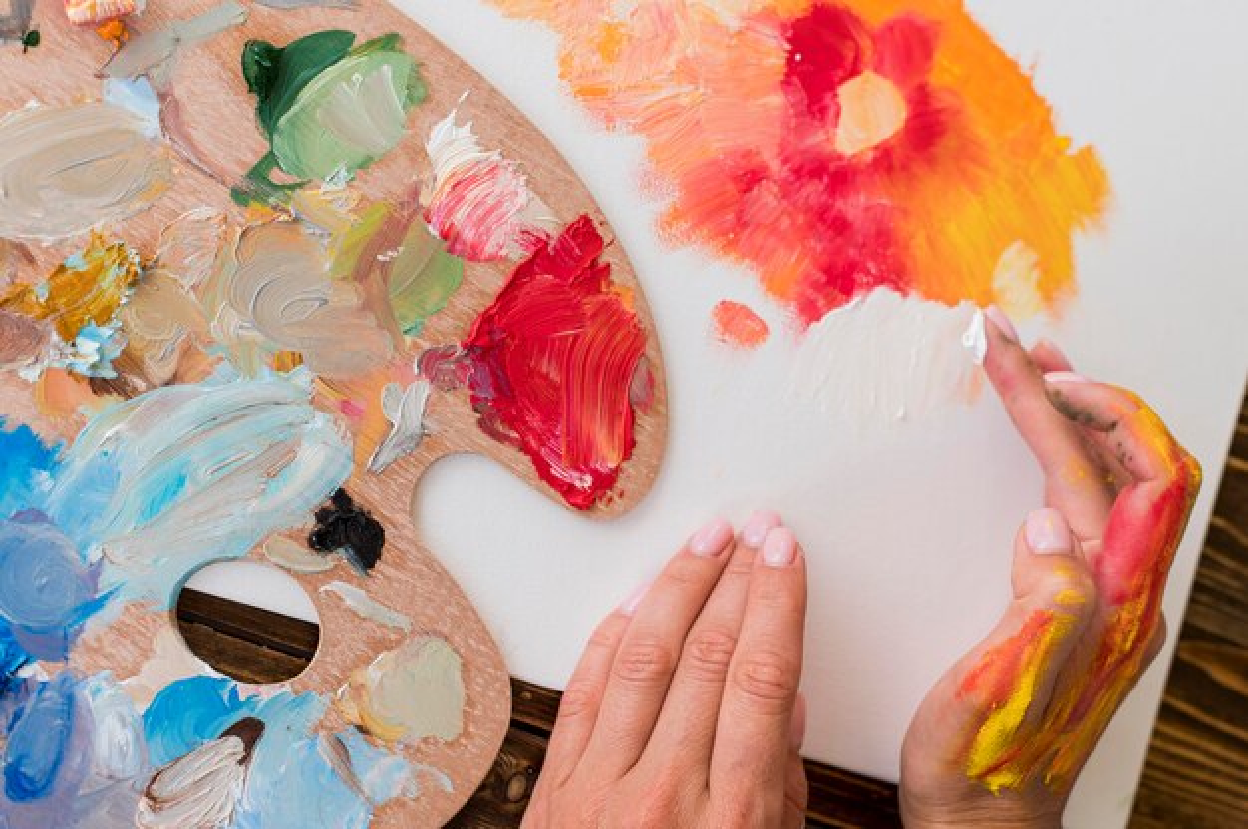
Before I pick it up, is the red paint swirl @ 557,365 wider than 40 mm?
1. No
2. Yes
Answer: 2
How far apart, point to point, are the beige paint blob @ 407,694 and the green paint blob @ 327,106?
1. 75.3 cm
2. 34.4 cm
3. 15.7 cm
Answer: 3
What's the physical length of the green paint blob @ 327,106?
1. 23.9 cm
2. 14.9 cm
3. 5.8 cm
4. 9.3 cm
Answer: 3
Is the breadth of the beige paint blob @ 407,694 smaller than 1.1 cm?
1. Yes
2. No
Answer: 2
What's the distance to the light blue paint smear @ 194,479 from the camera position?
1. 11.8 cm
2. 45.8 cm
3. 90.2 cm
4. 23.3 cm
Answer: 2
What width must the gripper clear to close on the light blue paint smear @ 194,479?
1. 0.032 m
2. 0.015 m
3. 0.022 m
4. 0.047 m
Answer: 4
